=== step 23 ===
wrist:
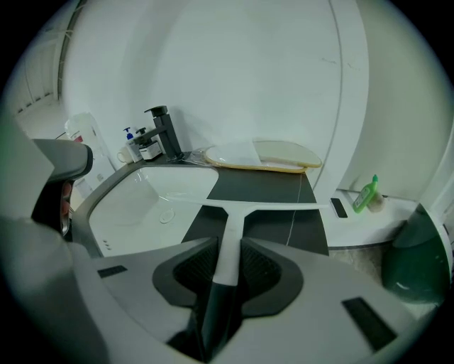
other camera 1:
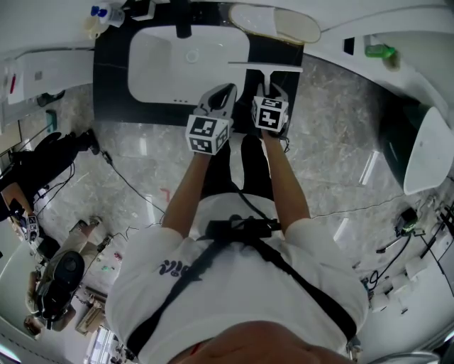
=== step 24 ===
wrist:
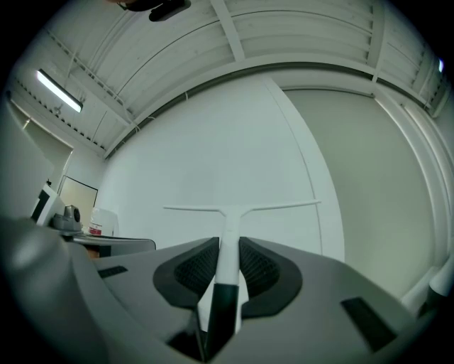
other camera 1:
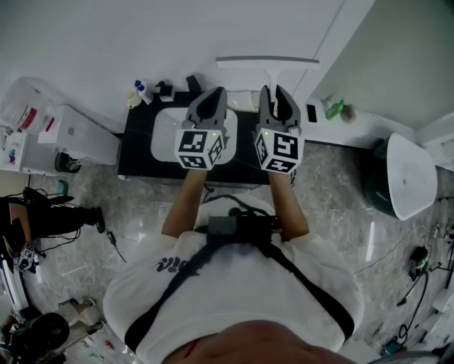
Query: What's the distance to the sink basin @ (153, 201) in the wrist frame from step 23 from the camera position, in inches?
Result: 15.7 in.
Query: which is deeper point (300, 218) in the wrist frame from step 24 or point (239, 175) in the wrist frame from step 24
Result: Point (239, 175) in the wrist frame from step 24.
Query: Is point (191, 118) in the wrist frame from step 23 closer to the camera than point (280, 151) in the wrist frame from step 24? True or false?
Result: True.
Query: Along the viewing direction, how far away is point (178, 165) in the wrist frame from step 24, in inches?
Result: 24.9 in.
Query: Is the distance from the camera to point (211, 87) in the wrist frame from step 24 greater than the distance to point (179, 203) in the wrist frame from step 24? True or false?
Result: True.
